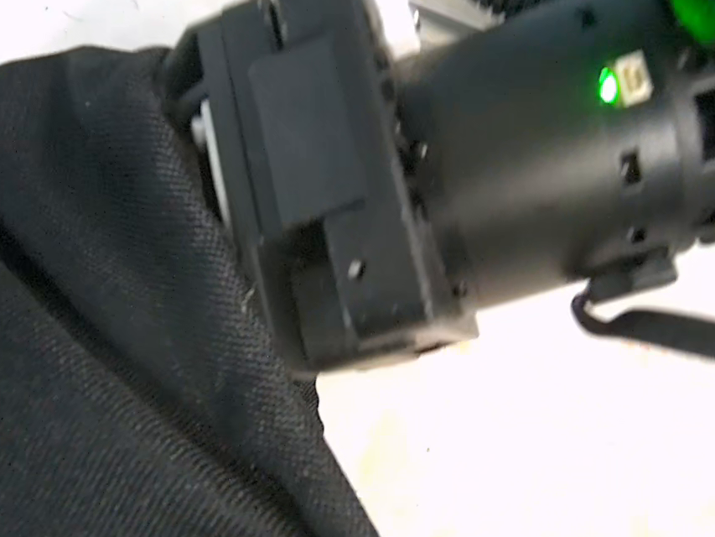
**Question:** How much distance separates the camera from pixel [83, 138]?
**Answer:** From the viewpoint of this photo, pixel [83, 138] is 12.0 cm away.

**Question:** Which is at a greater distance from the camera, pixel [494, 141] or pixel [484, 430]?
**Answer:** Of the pair pixel [494, 141] and pixel [484, 430], the one farther out is pixel [484, 430].

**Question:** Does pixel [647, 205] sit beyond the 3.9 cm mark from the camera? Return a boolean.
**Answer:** True

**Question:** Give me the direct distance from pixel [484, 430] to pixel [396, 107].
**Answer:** Straight-line distance, pixel [484, 430] to pixel [396, 107]: 18.2 cm.

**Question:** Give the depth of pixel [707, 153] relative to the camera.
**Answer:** The estimated depth of pixel [707, 153] from the camera is 9.0 cm.

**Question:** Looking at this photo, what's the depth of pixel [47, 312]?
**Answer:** As far as I can tell, pixel [47, 312] is 11.3 cm from the camera.

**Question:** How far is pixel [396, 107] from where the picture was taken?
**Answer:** Pixel [396, 107] appears at a camera distance of 10.0 cm.

